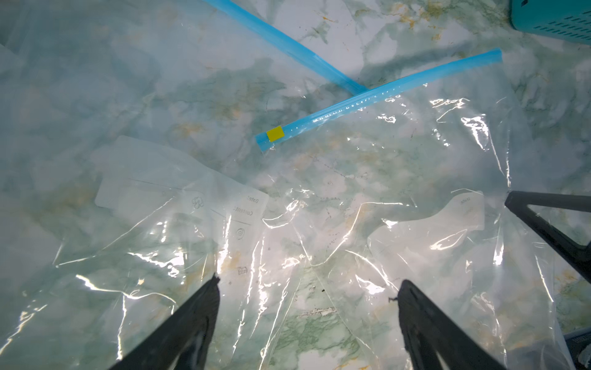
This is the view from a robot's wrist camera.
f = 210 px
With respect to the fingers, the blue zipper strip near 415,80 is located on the right.
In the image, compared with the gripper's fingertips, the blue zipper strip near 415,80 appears higher.
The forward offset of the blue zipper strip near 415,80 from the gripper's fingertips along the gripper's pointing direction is 19 centimetres.
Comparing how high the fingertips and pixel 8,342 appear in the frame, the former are higher.
